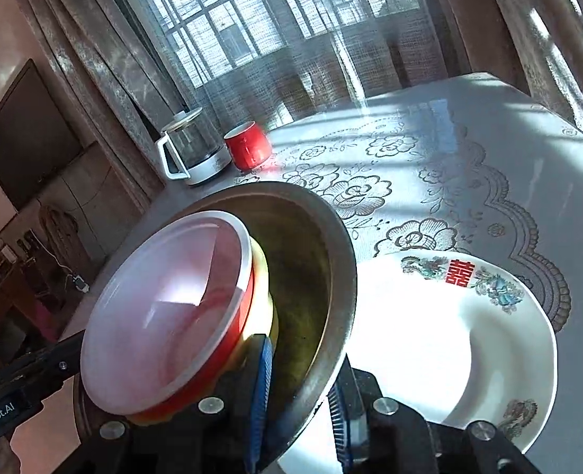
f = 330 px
Between the pink bowl @ column 164, row 315 and the point at column 396, row 347, the greater distance from the camera belongs to the point at column 396, row 347.
Looking through the camera, the point at column 558, row 121 is about 38.8 cm away.
distance from the point at column 365, row 59 to the point at column 41, row 267 is roughly 234.8 cm
Checking the point at column 365, row 59 against the point at column 143, row 262, the one with less depth is the point at column 143, row 262.
The distance between the camera and the point at column 199, row 188 comes out to 76.0 cm.
Seen from the camera, the point at column 310, row 319 lies at a depth of 12.6 cm.
The point at column 41, row 267 sits 182.6 cm from the camera.
